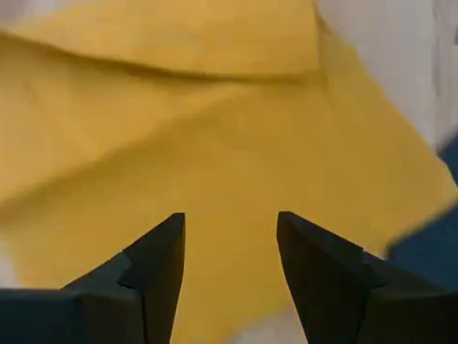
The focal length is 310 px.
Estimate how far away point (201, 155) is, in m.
0.18
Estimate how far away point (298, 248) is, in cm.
8.7
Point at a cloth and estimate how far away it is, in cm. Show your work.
Location: (150, 109)
Edge pixels: (0, 229), (343, 42)
Size in pixels = sqrt((343 - 0)**2 + (229 - 42)**2) = 391 px
True size ~ 23.7 cm
Depth = focal length * true size / size in pixels = 310 * 23.7 / 391 = 18.8 cm
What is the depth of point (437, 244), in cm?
17.6
